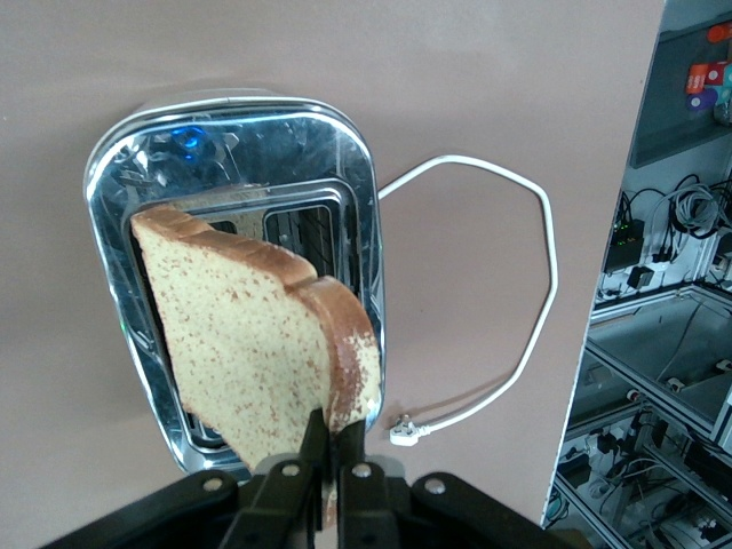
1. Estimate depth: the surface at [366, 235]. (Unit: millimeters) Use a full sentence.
Relative to the camera, the surface at [366, 235] sits at a depth of 264 millimeters.
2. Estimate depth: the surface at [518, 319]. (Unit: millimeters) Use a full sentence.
Relative to the camera, the surface at [518, 319] sits at a depth of 599 millimeters.
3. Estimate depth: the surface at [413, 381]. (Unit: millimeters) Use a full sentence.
Relative to the camera, the surface at [413, 381] sits at a depth of 576 millimeters.
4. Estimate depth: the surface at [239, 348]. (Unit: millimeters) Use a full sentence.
Relative to the camera, the surface at [239, 348] sits at a depth of 183 millimeters.
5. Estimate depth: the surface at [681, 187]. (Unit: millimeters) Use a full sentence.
Relative to the camera, the surface at [681, 187] sits at a depth of 1614 millimeters.
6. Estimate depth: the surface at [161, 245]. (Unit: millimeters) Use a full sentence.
Relative to the camera, the surface at [161, 245] sits at a depth of 198 millimeters.
